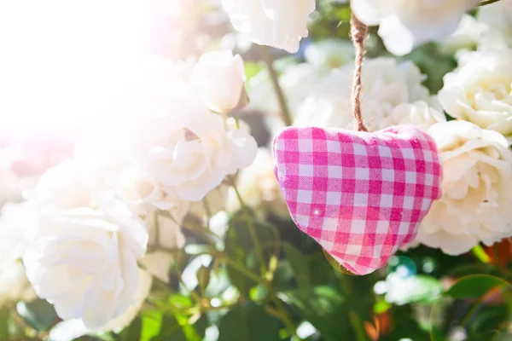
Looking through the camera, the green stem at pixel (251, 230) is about 45.8 cm away.
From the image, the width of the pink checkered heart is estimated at 7.2 cm.
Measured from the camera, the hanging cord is 36.3 cm away.
